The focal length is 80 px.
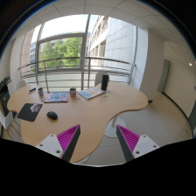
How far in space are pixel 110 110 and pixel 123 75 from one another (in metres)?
1.959

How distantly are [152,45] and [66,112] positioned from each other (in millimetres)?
2504

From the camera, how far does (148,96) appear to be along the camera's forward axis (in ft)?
7.400

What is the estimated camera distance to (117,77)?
7.637 ft

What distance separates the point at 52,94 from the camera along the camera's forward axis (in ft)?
2.589

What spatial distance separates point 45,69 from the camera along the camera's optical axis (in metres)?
1.676

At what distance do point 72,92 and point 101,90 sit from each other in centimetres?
39.4

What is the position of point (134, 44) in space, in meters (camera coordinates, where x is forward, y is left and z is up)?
(1.815, -1.180, 1.748)

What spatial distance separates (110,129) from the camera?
1.357 meters

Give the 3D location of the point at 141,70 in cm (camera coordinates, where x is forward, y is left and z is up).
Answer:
(183.1, -123.0, 77.8)

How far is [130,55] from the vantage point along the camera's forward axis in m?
2.226

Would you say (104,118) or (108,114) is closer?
(104,118)

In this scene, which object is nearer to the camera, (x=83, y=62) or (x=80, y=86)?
(x=83, y=62)

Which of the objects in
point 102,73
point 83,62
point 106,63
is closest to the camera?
point 102,73

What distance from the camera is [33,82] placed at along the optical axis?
1.794m

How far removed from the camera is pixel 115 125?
1430 mm

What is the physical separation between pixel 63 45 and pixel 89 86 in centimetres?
146.1

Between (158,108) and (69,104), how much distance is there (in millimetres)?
2935

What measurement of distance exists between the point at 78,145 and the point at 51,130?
21.7cm

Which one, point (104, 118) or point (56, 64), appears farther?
point (56, 64)

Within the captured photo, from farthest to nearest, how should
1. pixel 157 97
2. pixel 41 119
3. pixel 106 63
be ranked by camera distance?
pixel 157 97 → pixel 106 63 → pixel 41 119

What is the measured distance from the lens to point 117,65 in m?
2.214

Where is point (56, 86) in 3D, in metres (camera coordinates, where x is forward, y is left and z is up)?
(2.077, 1.273, 0.353)
